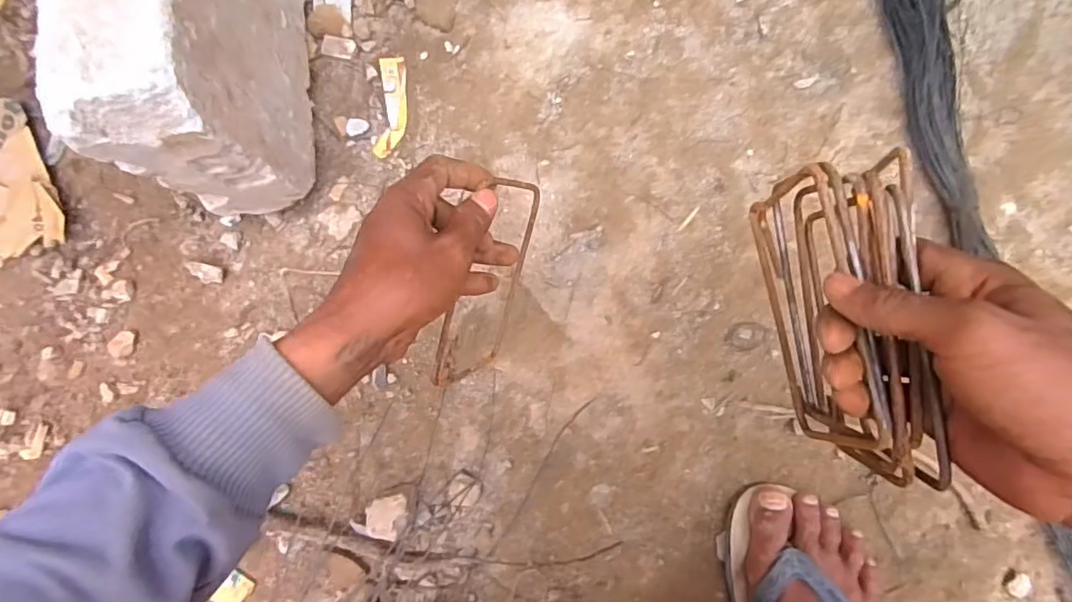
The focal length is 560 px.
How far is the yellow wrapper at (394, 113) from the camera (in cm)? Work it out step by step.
Edges: (394, 57), (387, 157)
Actual size ≈ 10.3 cm
Size in pixels = √((394 − 387)² + (157 − 57)²) = 100 px
Depth = focal length × actual size ÷ size in pixels = 560 × 10.3 ÷ 100 = 57.7 cm
